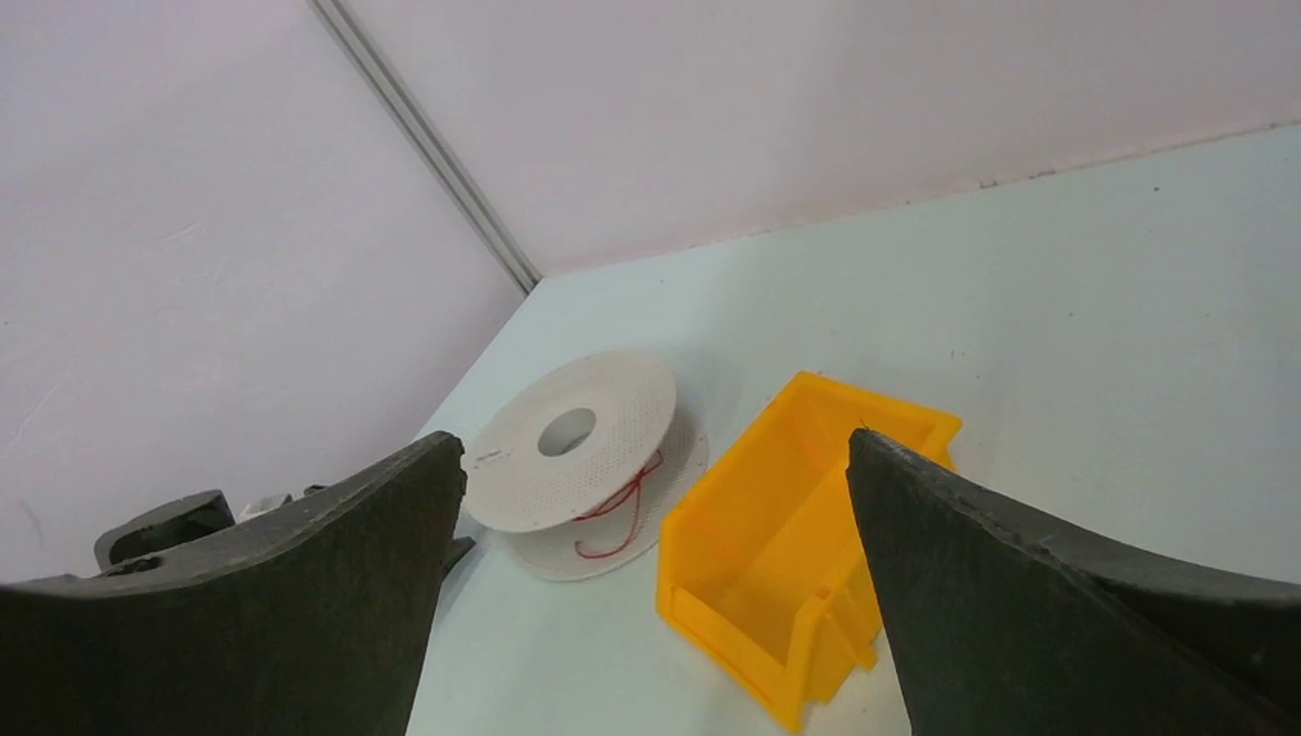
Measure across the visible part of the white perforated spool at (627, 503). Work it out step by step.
Real span ≈ 17.4 cm
Edges: (532, 571), (706, 448)
Span in the image = sqrt((706 - 532)^2 + (571 - 448)^2) = 213 px
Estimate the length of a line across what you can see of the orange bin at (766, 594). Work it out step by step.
Real span ≈ 18.3 cm
Edges: (736, 678), (849, 385)
Span in the image = sqrt((849 - 736)^2 + (678 - 385)^2) = 314 px
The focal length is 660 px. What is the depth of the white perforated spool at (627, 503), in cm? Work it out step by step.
Depth = focal length * real span / span in the image = 660 * 17.4 / 213 = 53.9 cm
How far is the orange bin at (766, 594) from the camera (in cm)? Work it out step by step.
Depth = focal length * real span / span in the image = 660 * 18.3 / 314 = 38.5 cm
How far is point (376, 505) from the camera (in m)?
0.10
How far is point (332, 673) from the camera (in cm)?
9.0
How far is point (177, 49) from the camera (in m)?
0.70
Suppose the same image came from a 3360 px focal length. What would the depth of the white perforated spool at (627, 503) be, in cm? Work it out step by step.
Depth = focal length * real span / span in the image = 3360 * 17.4 / 213 = 274.5 cm
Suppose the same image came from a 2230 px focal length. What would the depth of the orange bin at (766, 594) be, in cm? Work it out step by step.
Depth = focal length * real span / span in the image = 2230 * 18.3 / 314 = 130.0 cm
